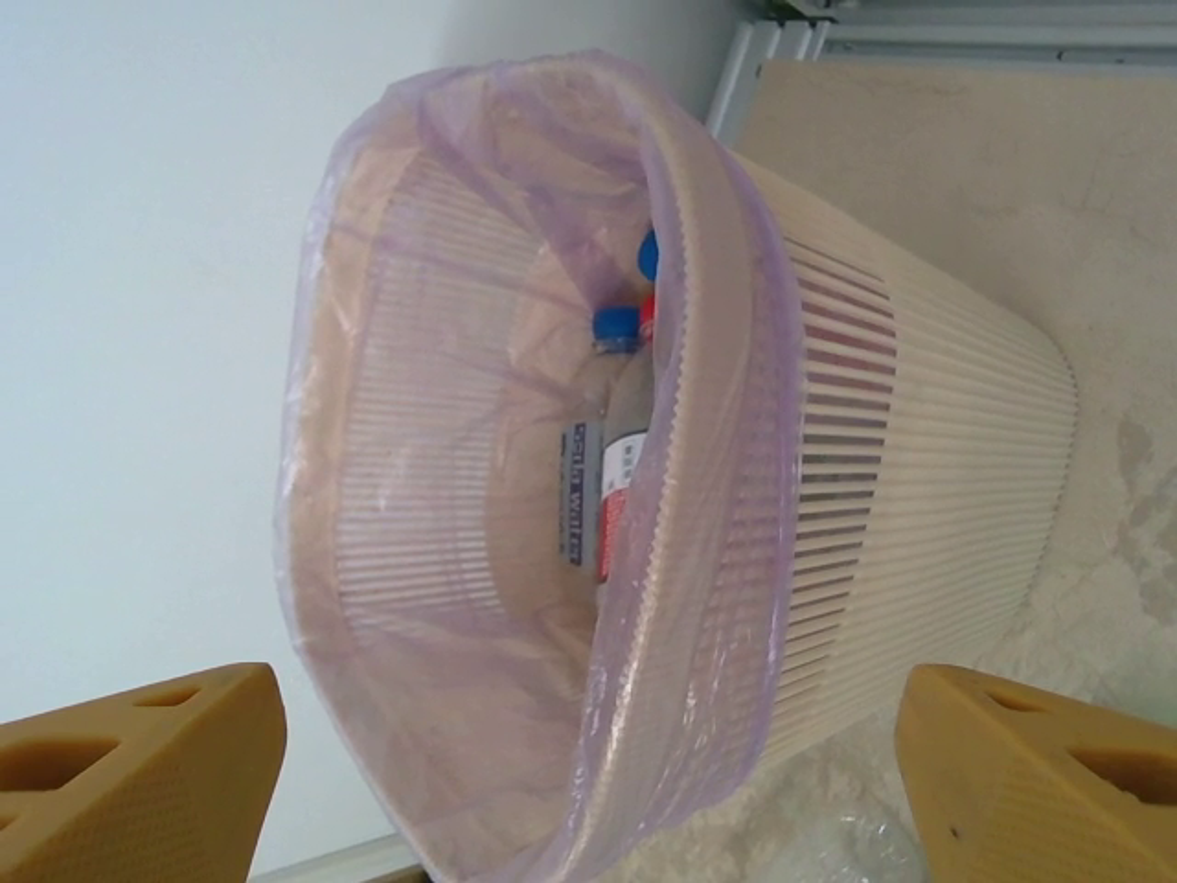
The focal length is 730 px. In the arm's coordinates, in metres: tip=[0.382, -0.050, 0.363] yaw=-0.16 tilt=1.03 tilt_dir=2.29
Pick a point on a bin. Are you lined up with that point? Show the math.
Bin: pixel (920, 460)
Where the gripper would land if it went straight down: right of the picture
Gap right in the picture ≈ -0.045 m
Gap up in the picture ≈ 0.043 m
Picture right, in the arm's axes = (cos(yaw), sin(yaw)) = (cos(-0.16), sin(-0.16)) = (0.987, -0.159)
Picture up, in the arm's axes = (-sin(yaw), cos(yaw)) = (0.159, 0.987)
Move = gap right · picture right + gap up · picture up = -0.045 · (0.987, -0.159) + 0.043 · (0.159, 0.987) = (-0.038, 0.050) m
Goal = tip + move = (0.382, -0.050) + (-0.038, 0.050) = (0.344, 0.000) m
Distance to move = √((-0.038)² + 0.050²) = 0.063 m
Lined up (within 0.02 m)? 0.063 ≥ 0.02, so no
